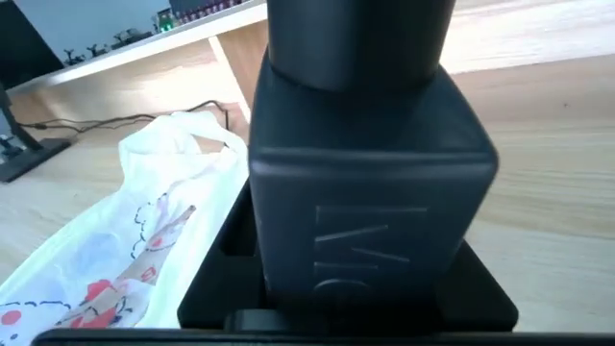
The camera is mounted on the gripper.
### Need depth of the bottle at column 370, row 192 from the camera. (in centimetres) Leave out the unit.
5.0

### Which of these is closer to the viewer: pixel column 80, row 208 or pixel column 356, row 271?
pixel column 356, row 271

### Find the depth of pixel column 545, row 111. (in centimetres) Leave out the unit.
34.1

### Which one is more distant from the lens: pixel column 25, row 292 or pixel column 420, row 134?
pixel column 25, row 292

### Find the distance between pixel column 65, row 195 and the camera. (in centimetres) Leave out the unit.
58.4

